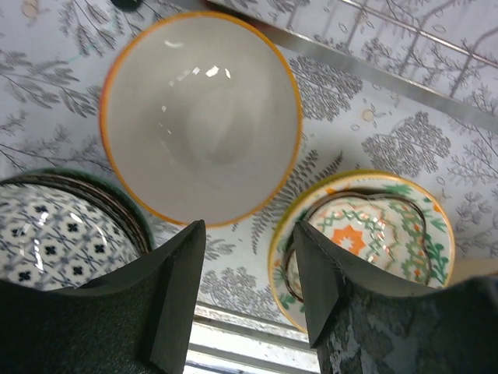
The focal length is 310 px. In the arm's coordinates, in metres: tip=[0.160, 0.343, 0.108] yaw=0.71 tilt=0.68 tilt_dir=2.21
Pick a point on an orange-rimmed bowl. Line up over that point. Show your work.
Orange-rimmed bowl: pixel (201, 116)
Spot straight below the gripper: (247, 204)
Offset right in the image ≈ -0.032 m
Offset up in the image ≈ 0.056 m
Image right, in the arm's axes = (cos(yaw), sin(yaw)) = (cos(0.71), sin(0.71)) = (0.758, 0.652)
Image up, in the arm's axes = (-sin(yaw), cos(yaw)) = (-0.652, 0.758)
Move = offset right × image right + offset up × image up = -0.032 × (0.758, 0.652) + 0.056 × (-0.652, 0.758) = (-0.061, 0.022) m
Goal = tip + move = (0.160, 0.343) + (-0.061, 0.022) = (0.099, 0.365) m
Distance to move = √((-0.061)² + 0.022²) = 0.065 m
Lined up already (within 0.02 m)? 0.065 ≥ 0.02, so no
